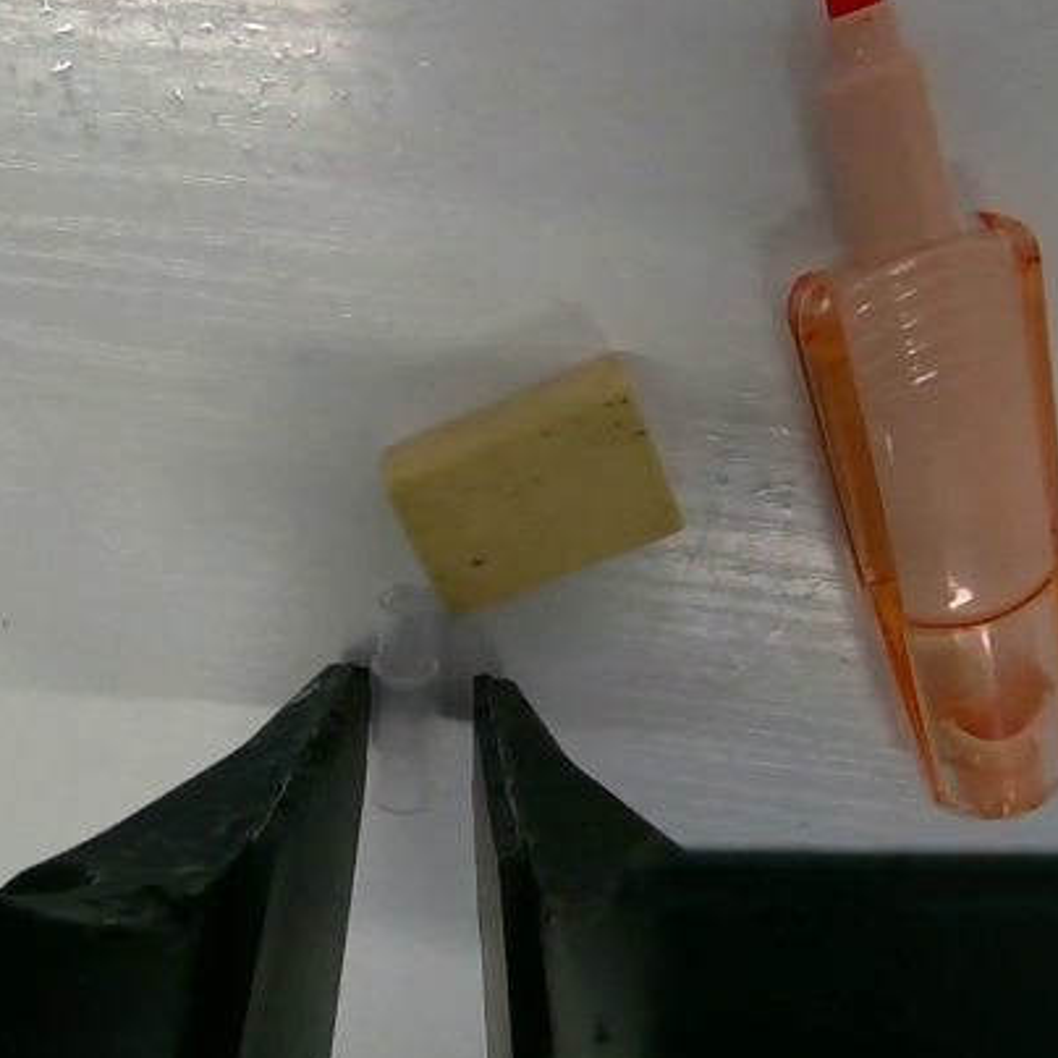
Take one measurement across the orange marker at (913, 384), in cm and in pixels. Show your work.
True span ≈ 2.7 cm
Edge pixels: (811, 396), (1050, 370)
Span in pixels = √((1050 − 811)² + (396 − 370)²) = 240 px
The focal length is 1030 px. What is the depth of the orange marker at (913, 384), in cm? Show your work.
Depth = focal length × true span / span in pixels = 1030 × 2.7 / 240 = 11.6 cm
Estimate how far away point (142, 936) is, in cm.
5.8
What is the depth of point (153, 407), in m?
0.13
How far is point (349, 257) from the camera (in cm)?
12.3
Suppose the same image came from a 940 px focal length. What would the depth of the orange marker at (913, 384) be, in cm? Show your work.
Depth = focal length × true span / span in pixels = 940 × 2.7 / 240 = 10.6 cm
